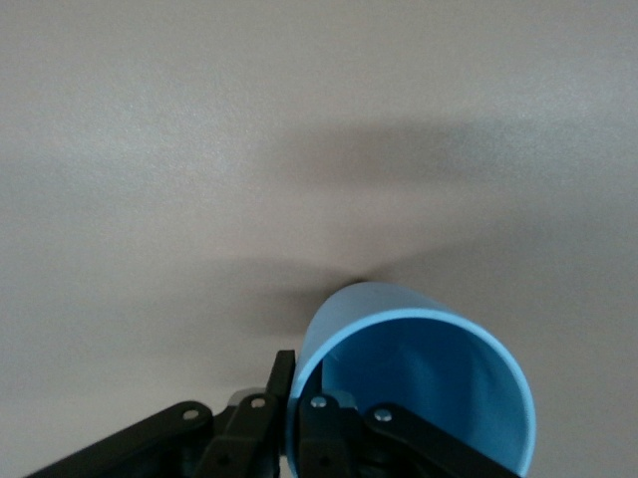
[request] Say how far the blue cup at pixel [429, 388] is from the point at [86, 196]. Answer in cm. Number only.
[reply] 20.1
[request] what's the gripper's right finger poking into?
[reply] the open blue cup
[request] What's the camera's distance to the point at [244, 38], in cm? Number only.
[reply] 18.6
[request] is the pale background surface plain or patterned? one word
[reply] plain
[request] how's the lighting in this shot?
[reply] It's fairly dim, with soft shadows and a faint sheen on the pale surface.
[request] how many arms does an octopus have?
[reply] An octopus has eight arms.
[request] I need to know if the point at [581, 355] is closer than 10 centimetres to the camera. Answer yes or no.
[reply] No.
